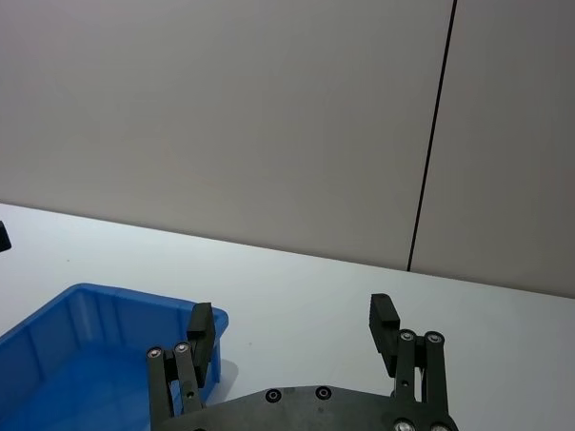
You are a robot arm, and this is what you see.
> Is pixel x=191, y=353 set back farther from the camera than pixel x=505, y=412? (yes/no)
no
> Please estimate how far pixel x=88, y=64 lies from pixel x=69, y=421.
510 mm
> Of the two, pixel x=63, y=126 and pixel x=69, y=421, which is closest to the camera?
pixel x=69, y=421
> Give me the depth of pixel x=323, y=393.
104 mm
